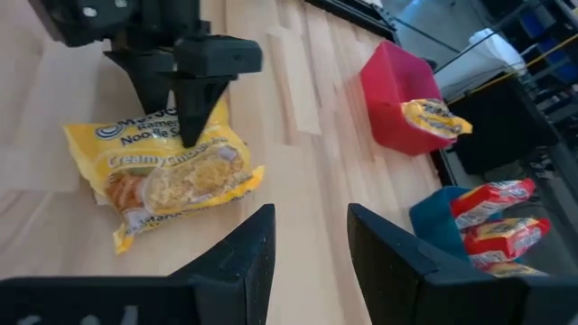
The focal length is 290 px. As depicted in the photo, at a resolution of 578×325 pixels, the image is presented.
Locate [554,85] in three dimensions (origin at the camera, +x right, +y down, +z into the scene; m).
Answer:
(2.203, -0.652, 2.385)

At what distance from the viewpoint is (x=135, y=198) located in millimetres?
224

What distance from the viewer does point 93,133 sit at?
0.773 feet

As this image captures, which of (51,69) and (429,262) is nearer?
(429,262)

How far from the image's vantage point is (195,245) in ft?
0.863

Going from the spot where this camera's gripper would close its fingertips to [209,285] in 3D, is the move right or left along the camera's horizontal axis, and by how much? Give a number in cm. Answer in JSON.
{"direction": "left", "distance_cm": 2.1}

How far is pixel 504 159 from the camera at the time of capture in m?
2.032

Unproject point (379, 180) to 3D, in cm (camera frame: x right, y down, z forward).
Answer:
(13.9, 2.4, 43.7)

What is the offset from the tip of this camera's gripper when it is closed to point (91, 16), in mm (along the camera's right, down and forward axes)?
(-132, -110, 70)

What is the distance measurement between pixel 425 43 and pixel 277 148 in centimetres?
336.5

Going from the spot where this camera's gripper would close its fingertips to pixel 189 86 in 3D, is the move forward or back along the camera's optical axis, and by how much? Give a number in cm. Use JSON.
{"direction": "forward", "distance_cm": 12.1}

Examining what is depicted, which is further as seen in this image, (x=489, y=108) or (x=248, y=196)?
(x=489, y=108)

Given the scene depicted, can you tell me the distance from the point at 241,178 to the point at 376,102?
30.8 cm

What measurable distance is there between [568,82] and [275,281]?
123.62 inches

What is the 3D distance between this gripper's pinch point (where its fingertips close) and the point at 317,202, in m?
0.251

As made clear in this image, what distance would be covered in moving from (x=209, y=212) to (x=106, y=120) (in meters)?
0.129

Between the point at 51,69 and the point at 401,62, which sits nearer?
the point at 51,69

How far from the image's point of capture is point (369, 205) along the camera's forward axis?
0.402 metres

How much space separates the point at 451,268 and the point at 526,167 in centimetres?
297.5

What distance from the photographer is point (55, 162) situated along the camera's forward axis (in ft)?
0.775

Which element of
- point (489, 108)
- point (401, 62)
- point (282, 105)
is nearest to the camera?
point (282, 105)

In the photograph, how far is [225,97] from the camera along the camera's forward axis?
1.173 ft

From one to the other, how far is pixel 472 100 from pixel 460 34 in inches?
84.72

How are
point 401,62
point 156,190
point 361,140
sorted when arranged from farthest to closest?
point 401,62, point 361,140, point 156,190

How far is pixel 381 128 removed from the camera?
0.464m

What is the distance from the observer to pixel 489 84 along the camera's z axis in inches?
83.72

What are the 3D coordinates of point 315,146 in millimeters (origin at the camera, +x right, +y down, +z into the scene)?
(39, -24, 399)
